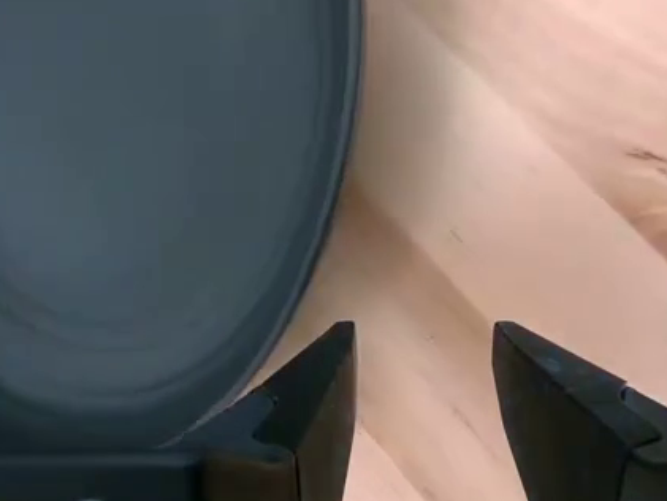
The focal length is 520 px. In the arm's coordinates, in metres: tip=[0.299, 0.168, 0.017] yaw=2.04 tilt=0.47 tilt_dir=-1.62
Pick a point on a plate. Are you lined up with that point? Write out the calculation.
Plate: pixel (102, 186)
Spot straight below the gripper: (470, 306)
Offset right in the picture ≈ -0.123 m
Offset up in the picture ≈ 0.031 m
Picture right, in the arm's axes = (cos(yaw), sin(yaw)) = (cos(2.04), sin(2.04)) = (-0.452, 0.892)
Picture up, in the arm's axes = (-sin(yaw), cos(yaw)) = (-0.892, -0.452)
Move = offset right · picture right + offset up · picture up = -0.123 · (-0.452, 0.892) + 0.031 · (-0.892, -0.452) = (0.028, -0.124) m
Target = tip + move = (0.299, 0.168) + (0.028, -0.124) = (0.327, 0.044) m
Distance to move = √(0.028² + (-0.124)²) = 0.127 m
Lined up (within 0.02 m)? 0.127 ≥ 0.02, so no
